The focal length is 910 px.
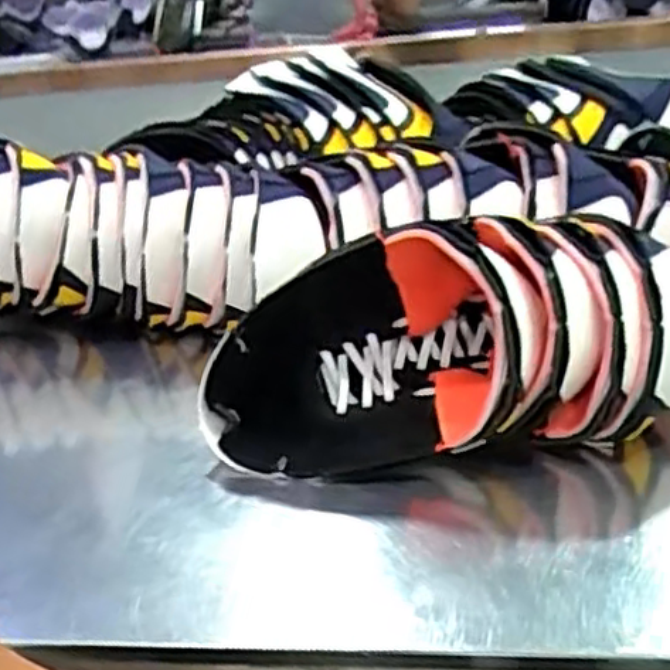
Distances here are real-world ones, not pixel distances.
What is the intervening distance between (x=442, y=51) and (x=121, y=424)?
53.2 centimetres

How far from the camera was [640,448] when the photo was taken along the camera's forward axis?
1.973ft

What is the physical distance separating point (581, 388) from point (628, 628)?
19.0 cm

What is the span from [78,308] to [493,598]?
1.686ft

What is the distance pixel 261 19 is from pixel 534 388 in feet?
7.010

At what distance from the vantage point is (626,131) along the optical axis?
2.701 ft

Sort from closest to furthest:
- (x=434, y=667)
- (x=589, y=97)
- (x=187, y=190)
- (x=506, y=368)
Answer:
(x=434, y=667), (x=506, y=368), (x=187, y=190), (x=589, y=97)

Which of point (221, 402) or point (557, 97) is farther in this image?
point (557, 97)

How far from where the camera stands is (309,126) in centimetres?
93.2

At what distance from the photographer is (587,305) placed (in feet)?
1.939

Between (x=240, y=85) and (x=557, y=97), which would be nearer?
(x=557, y=97)

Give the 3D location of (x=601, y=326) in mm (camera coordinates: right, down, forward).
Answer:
(171, -5, 585)

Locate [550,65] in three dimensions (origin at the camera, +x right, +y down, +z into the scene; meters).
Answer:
(0.215, -0.264, 0.949)

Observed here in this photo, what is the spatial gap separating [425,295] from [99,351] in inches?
14.15

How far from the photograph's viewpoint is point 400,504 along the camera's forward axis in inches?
22.70

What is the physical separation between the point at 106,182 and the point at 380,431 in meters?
0.361

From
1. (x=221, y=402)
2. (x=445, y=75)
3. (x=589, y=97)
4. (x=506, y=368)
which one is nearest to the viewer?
(x=506, y=368)

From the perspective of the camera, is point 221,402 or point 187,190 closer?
point 221,402

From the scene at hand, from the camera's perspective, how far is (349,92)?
934 millimetres

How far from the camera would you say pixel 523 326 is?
1.947ft

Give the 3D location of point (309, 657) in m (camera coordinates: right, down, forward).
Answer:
(-0.014, 0.172, 0.467)

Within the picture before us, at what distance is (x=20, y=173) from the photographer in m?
0.837

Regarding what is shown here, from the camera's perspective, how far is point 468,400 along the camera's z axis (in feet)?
2.078
